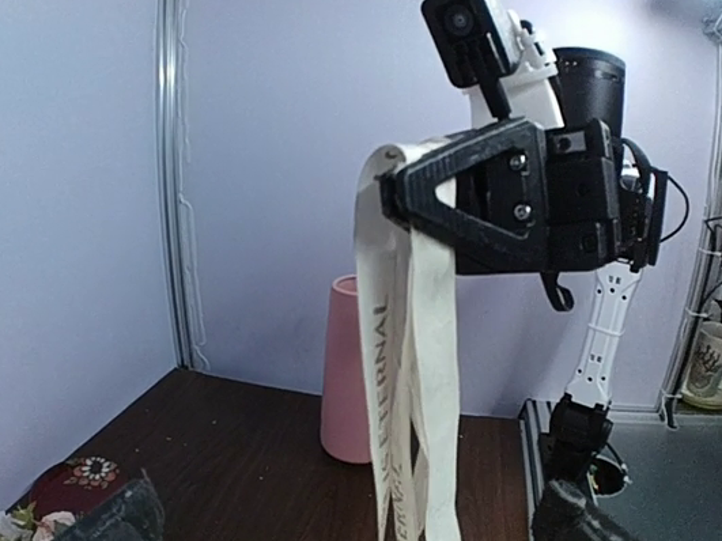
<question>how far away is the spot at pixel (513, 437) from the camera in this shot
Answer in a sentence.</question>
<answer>The spot at pixel (513, 437) has a depth from the camera of 0.717m.</answer>
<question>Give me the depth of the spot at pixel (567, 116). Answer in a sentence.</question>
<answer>The spot at pixel (567, 116) appears at a camera distance of 0.243m.</answer>
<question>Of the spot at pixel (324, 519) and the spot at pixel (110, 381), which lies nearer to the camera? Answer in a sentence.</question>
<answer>Weighing the spot at pixel (324, 519) against the spot at pixel (110, 381) for camera distance, the nearer is the spot at pixel (324, 519).</answer>
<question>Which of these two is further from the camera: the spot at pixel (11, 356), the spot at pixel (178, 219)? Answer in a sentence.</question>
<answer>Depth comparison of the spot at pixel (11, 356) and the spot at pixel (178, 219): the farther is the spot at pixel (178, 219).</answer>
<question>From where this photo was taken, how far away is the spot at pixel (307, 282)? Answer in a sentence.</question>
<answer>The depth of the spot at pixel (307, 282) is 0.857m.</answer>
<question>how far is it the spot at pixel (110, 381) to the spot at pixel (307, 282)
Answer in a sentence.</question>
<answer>The spot at pixel (307, 282) lies at a distance from the spot at pixel (110, 381) of about 0.415m.</answer>
